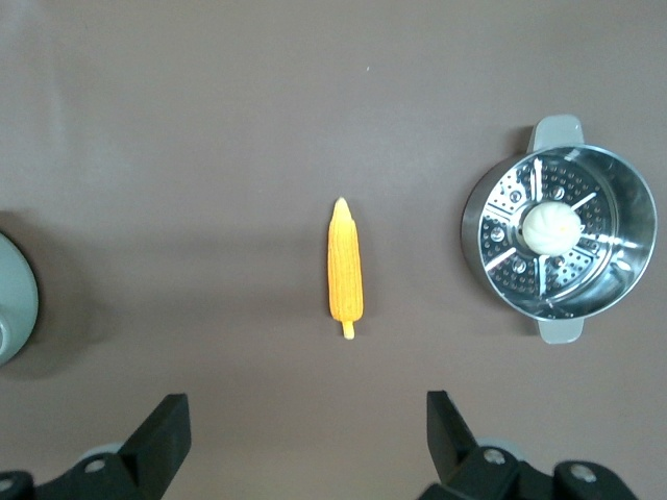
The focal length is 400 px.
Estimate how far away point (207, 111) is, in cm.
58.3
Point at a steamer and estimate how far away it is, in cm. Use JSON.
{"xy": [615, 208], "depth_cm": 57.8}
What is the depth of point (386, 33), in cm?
56.5
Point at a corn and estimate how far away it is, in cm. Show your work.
Pixel: (346, 275)
Edge pixels: (340, 197), (348, 338)
Span in pixels = √((348 − 340)² + (338 − 197)²) = 141 px
Physical span ≈ 21.3 cm
Depth = focal length × physical span ÷ span in pixels = 400 × 21.3 ÷ 141 = 60.4 cm
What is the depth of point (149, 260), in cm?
61.5
